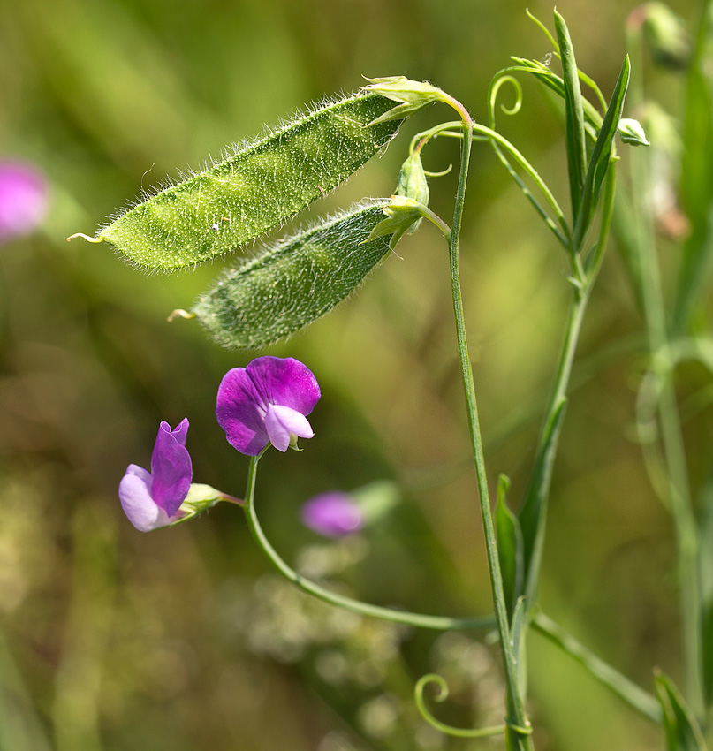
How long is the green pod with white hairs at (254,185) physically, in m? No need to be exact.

Probably 0.03m.

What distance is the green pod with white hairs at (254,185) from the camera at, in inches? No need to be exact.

About 4in.

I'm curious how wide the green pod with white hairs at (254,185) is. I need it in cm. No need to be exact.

Around 1cm across.

